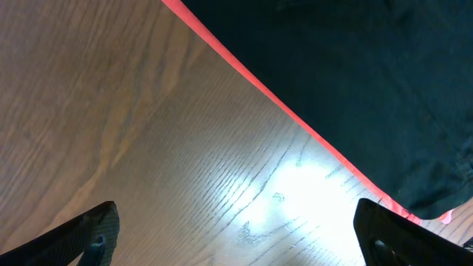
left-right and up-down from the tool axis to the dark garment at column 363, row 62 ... 14.1 cm right and 3.2 cm up.
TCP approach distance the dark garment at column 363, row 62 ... 19.9 cm.
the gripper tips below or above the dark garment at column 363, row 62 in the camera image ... Below.
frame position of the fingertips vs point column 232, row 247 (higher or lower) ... Higher.
